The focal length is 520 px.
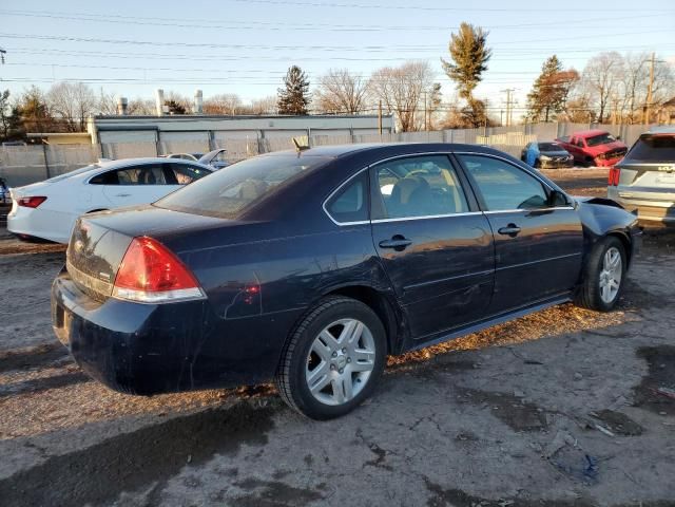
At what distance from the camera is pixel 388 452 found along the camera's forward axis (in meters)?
2.69

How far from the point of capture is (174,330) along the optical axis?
2.47 metres

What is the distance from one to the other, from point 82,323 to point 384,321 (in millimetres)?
1689

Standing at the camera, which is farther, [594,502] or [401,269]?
[401,269]

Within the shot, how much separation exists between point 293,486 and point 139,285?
1.19 metres

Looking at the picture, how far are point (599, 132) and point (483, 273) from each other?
94.2 feet

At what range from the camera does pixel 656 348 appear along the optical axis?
3.99 meters

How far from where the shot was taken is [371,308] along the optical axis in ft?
10.4

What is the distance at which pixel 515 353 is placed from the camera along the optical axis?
3.94 m

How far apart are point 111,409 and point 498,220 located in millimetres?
2849

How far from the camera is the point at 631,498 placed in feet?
7.64

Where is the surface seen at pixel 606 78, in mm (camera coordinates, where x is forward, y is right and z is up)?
(72438, 37385, 24216)

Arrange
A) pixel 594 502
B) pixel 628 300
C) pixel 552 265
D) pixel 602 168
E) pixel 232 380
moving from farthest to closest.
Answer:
1. pixel 602 168
2. pixel 628 300
3. pixel 552 265
4. pixel 232 380
5. pixel 594 502

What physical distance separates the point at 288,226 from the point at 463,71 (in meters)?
60.6

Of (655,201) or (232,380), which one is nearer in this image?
(232,380)

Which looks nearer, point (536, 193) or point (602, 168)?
point (536, 193)

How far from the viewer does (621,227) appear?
15.6ft

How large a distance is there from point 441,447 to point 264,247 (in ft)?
4.56

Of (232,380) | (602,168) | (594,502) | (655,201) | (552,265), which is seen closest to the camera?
(594,502)

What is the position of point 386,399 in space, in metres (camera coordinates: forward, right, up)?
(3.25, 0.31, -0.91)

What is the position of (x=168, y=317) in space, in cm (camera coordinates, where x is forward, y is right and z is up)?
(245, -79, -30)

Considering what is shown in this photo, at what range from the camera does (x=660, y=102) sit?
2318 inches

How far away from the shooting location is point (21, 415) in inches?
122
